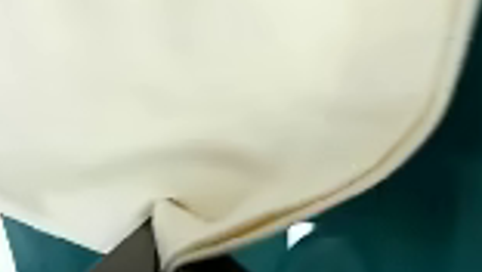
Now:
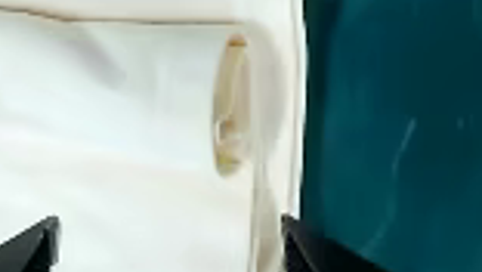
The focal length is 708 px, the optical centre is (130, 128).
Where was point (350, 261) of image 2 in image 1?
on the gripper
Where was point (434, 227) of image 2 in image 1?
out of view
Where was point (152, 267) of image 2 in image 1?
out of view
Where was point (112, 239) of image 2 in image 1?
out of view
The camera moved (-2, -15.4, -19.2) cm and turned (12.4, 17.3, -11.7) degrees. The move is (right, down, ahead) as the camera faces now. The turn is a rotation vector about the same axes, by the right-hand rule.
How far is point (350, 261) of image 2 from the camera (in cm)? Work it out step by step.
In image 1: it moves with the camera, so can't triangulate
Depth ~ 14.3 cm
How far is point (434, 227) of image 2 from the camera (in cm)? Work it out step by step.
In image 1: out of view, so can't triangulate
Depth ~ 26.2 cm
